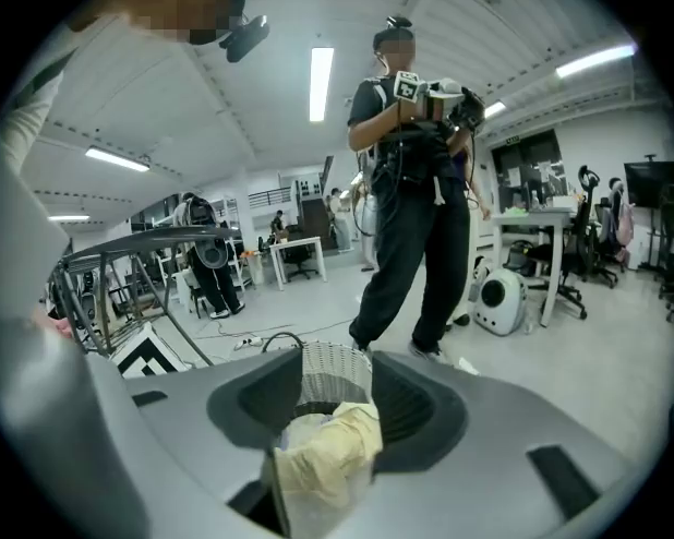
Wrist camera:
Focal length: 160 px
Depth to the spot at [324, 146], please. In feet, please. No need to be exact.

about 10ft

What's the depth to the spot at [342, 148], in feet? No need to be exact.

about 11ft

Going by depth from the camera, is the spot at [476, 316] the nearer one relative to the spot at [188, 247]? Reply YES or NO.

YES

